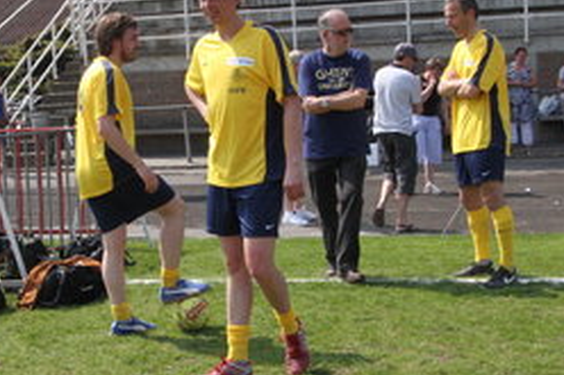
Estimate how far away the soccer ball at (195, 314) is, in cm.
735.5
